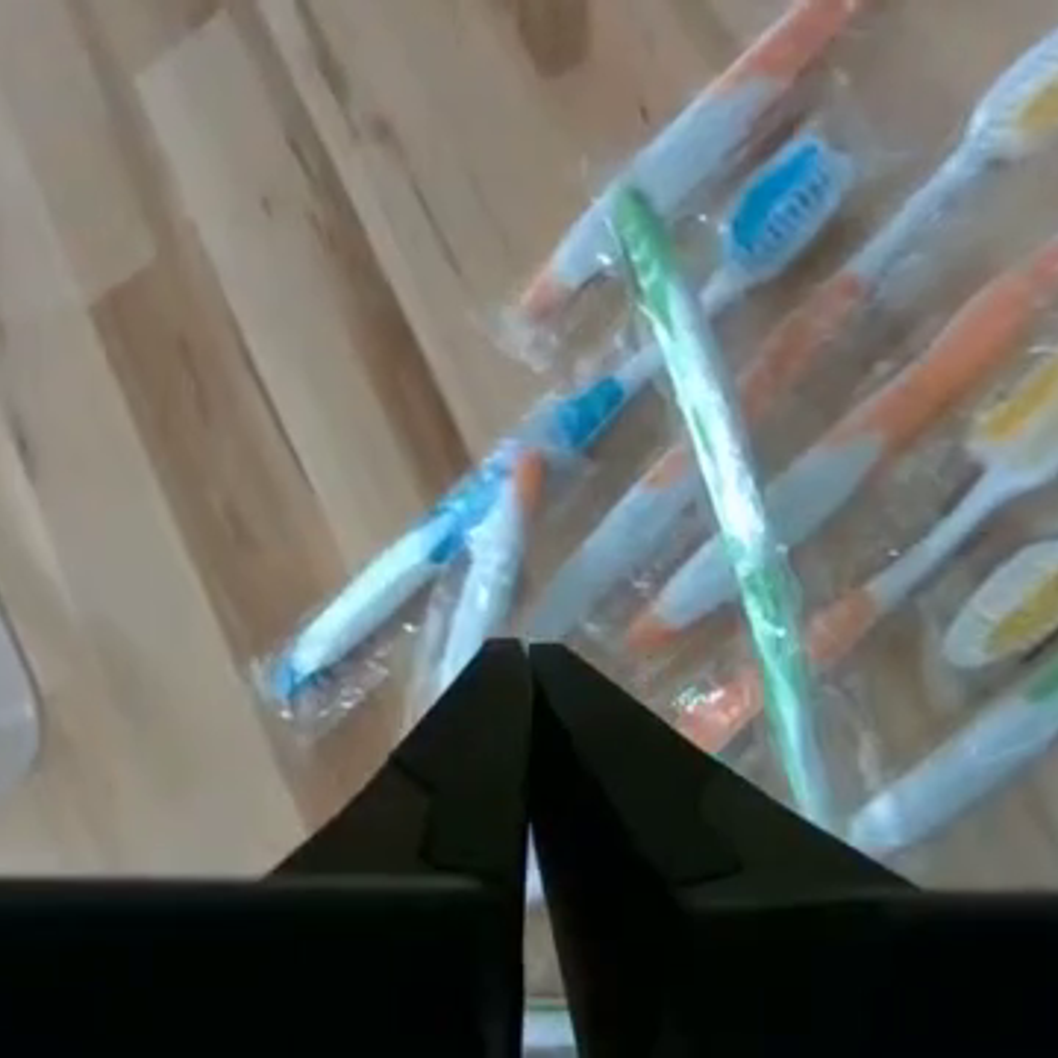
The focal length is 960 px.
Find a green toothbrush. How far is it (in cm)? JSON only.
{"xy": [674, 312], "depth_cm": 20.9}
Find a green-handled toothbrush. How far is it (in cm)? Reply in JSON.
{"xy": [1018, 724], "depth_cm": 18.9}
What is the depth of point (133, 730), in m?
0.28
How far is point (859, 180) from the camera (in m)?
0.20
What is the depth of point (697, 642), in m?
0.22
